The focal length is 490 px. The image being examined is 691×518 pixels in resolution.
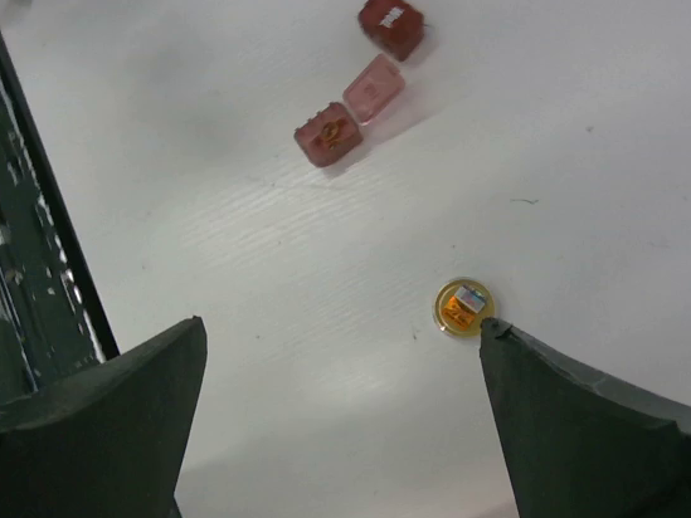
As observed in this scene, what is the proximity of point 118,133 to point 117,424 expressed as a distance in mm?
345

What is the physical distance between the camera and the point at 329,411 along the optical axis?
0.327 m

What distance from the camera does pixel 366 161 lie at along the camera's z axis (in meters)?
0.338

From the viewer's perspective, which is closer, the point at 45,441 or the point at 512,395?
the point at 45,441

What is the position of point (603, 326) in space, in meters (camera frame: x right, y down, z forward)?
(0.157, 0.041, 0.296)

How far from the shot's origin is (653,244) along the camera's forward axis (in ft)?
0.965

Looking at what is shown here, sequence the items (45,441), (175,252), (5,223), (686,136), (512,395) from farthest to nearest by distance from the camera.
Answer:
(5,223) → (175,252) → (686,136) → (512,395) → (45,441)

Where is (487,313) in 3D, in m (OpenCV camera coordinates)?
(0.087, 0.034, 0.299)

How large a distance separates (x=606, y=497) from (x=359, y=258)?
0.260 meters

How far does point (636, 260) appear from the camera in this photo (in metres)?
0.295

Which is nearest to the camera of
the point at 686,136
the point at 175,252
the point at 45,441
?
the point at 45,441

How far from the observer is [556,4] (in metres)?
0.320

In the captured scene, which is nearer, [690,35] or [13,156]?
[690,35]

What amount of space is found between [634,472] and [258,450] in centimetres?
30.2

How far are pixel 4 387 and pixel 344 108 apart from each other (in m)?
0.335

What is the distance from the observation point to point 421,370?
0.317 metres

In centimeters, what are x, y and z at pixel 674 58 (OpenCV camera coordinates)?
(20.2, -12.4, 30.1)

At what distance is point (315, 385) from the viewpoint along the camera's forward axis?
33.1cm

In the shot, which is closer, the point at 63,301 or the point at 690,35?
the point at 690,35

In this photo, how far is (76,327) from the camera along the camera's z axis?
1.220 ft

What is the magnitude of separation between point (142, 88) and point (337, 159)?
0.169m

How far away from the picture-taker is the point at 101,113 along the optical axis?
387mm

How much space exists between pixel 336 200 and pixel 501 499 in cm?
22.0
